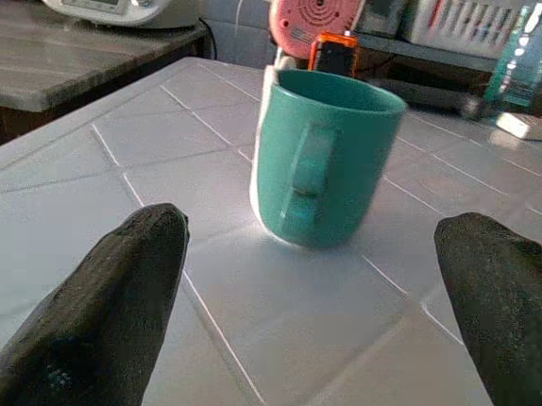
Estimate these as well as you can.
When rendering a z-buffer whose values increase with distance from the camera, which has the larger value, the handle or the pink fan?
The pink fan.
Measuring in pixels up from the bottom edge of the photo, is the pink fan at a lesser height than the handle?
No.
